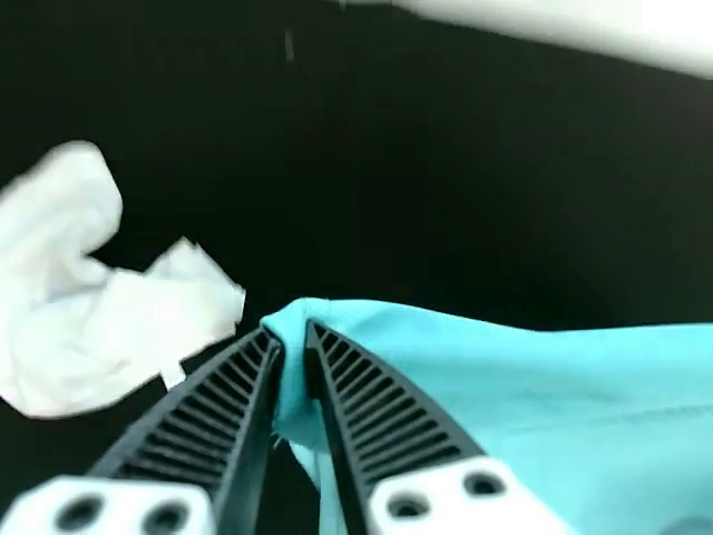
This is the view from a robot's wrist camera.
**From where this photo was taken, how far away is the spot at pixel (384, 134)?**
36.0cm

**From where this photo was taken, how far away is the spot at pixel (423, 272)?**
36.7cm

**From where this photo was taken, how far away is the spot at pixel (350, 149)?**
35.1cm

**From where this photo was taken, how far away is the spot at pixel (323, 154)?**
34.5cm

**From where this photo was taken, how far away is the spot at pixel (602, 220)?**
38.5cm

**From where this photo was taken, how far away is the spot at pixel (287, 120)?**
33.9cm

